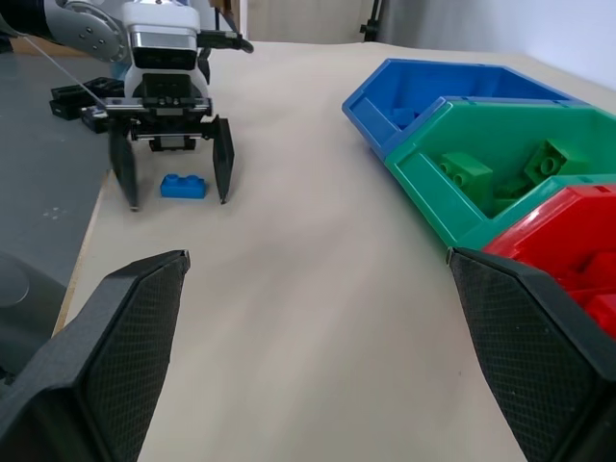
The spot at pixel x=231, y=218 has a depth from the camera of 27.6 cm.
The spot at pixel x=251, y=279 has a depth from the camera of 23.0 cm.
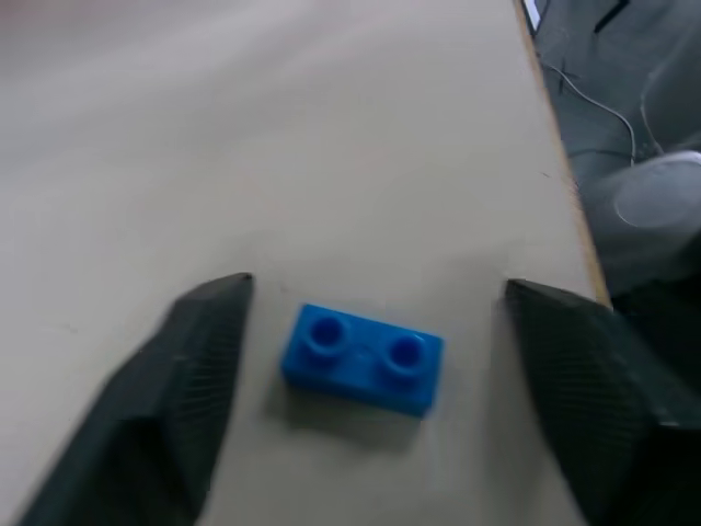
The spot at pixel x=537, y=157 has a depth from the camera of 12.5 cm.
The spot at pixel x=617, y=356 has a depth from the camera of 6.7 cm.
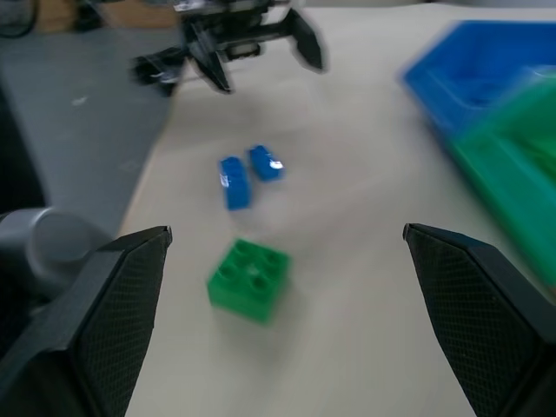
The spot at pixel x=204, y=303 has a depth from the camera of 17.7 cm.
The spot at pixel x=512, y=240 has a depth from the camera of 20.6 cm.
